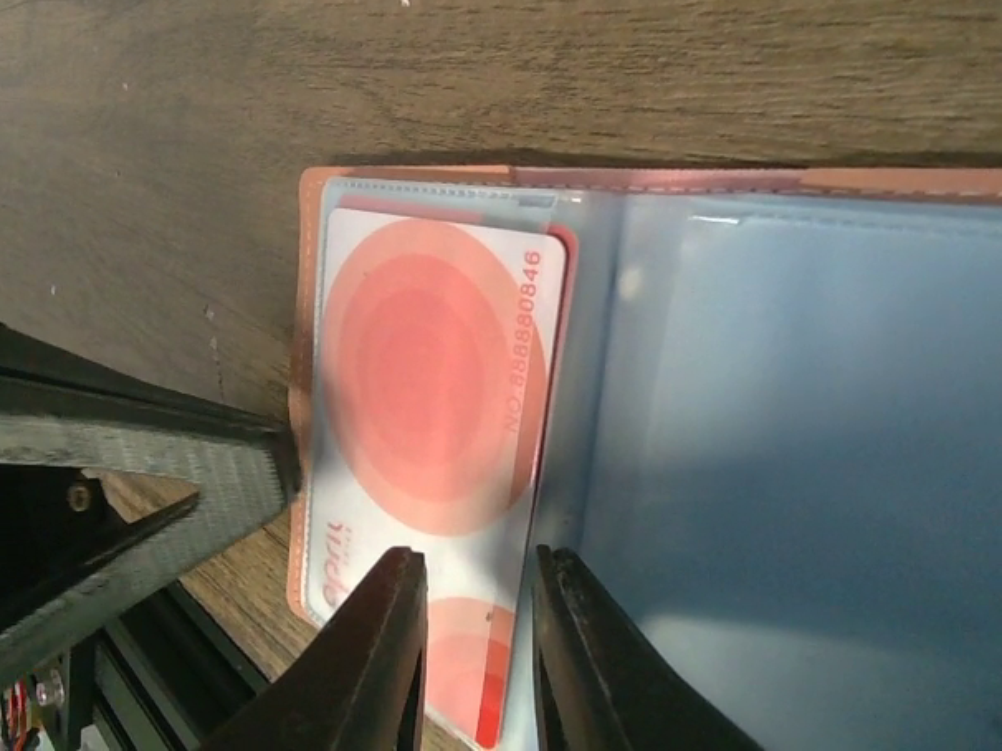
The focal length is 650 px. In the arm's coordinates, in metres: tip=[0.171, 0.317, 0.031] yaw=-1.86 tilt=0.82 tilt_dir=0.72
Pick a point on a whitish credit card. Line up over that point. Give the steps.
Whitish credit card: at (432, 404)
Spot straight below the gripper: (503, 576)
Gap right in the picture ≈ -0.014 m
Gap up in the picture ≈ 0.025 m
Picture right, in the arm's axes = (cos(yaw), sin(yaw)) = (cos(-1.86), sin(-1.86)) = (-0.285, -0.958)
Picture up, in the arm's axes = (-sin(yaw), cos(yaw)) = (0.958, -0.285)
Move = gap right × picture right + gap up × picture up = -0.014 × (-0.285, -0.958) + 0.025 × (0.958, -0.285) = (0.028, 0.006) m
New position = tip + move = (0.171, 0.317) + (0.028, 0.006) = (0.199, 0.323) m
Length of the move = √(0.028² + 0.006²) = 0.029 m
Already lined up (within 0.02 m)? 0.029 ≥ 0.02, so no
